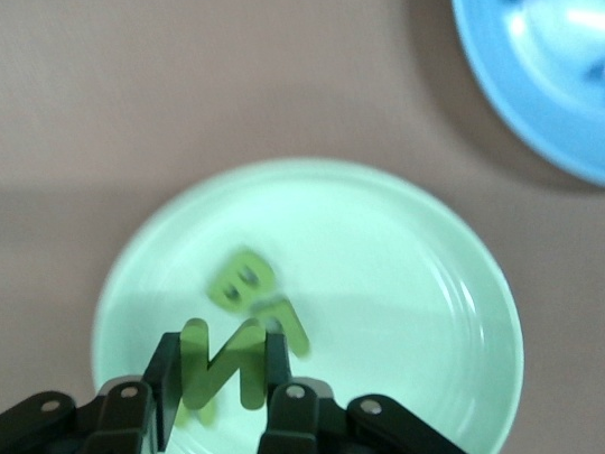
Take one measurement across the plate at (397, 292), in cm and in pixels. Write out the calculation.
Actual size ≈ 18.1 cm
Opposite edges: (120, 255), (520, 333)
Size in pixels = sqrt((520 - 120)^2 + (333 - 255)^2) = 408 px
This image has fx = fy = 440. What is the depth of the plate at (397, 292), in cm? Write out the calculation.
Depth = focal length * actual size / size in pixels = 440 * 18.1 / 408 = 19.5 cm
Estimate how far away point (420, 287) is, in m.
0.212
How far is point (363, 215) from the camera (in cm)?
20.6
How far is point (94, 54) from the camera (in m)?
0.206
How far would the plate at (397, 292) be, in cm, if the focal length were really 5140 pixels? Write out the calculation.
Depth = focal length * actual size / size in pixels = 5140 * 18.1 / 408 = 228.0 cm
